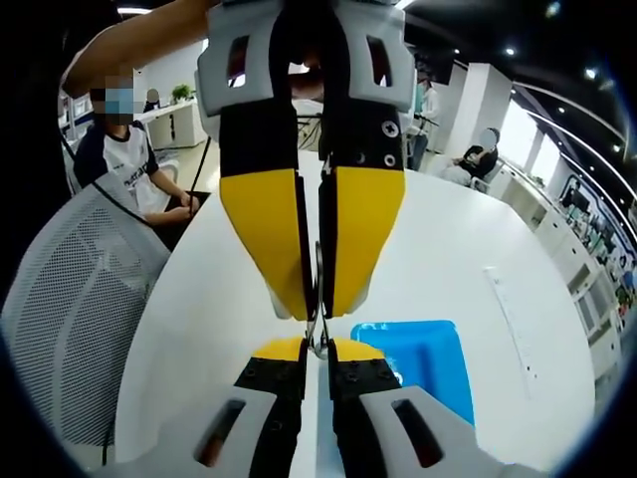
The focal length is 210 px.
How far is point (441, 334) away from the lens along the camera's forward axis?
0.193 metres

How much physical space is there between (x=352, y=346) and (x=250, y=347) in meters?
0.149

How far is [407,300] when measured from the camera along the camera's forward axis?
0.268 metres

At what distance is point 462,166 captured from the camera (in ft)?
5.632

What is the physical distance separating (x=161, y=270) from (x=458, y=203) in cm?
73.9

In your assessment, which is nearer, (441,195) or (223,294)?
(223,294)

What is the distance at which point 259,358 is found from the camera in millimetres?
79

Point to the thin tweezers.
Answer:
(317,321)

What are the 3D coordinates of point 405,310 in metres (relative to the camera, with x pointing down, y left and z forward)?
(0.089, -0.113, 0.255)

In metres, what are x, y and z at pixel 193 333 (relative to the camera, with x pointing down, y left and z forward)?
(0.100, 0.142, 0.189)

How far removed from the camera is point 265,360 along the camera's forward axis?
78mm

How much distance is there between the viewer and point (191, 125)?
90.87 inches

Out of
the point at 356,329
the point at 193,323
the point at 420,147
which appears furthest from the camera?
the point at 420,147

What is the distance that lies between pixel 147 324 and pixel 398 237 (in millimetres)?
414

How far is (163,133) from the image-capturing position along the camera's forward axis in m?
2.388

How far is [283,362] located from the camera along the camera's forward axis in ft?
0.253

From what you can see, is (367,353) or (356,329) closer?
(367,353)

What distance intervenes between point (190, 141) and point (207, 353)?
11.121 ft
